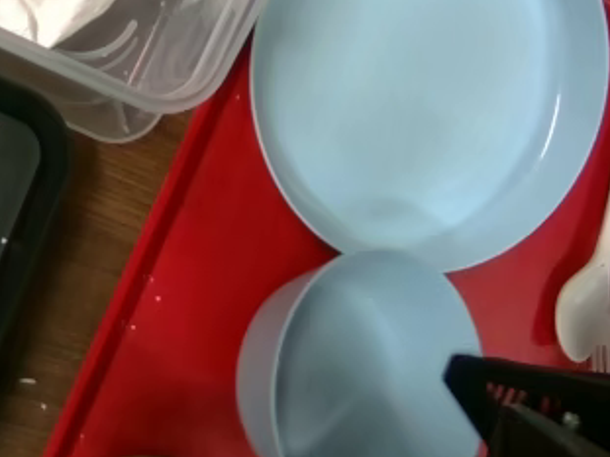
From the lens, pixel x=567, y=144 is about 0.353 m away.
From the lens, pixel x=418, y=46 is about 0.328 m away.
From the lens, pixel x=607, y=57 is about 0.342 m away.
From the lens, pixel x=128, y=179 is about 0.279 m away.
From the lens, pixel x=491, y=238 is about 0.348 m away.
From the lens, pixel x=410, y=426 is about 0.317 m away.
